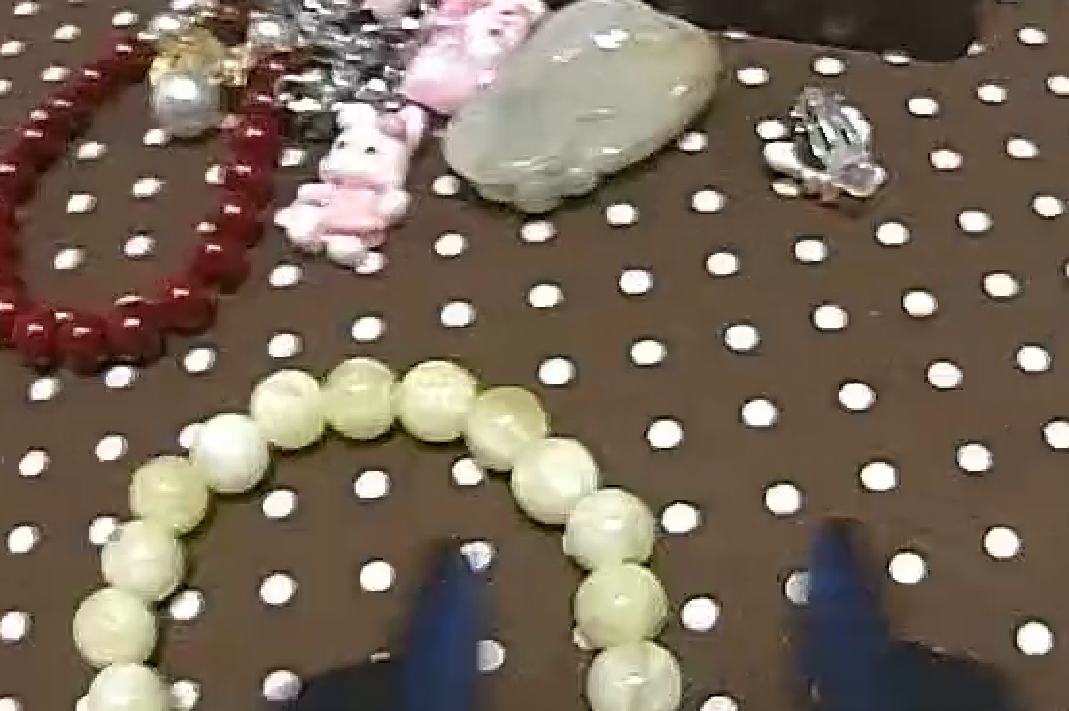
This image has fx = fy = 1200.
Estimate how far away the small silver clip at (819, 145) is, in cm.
17.3
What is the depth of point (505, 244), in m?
0.17
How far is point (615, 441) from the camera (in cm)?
14.4
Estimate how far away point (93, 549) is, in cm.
13.7
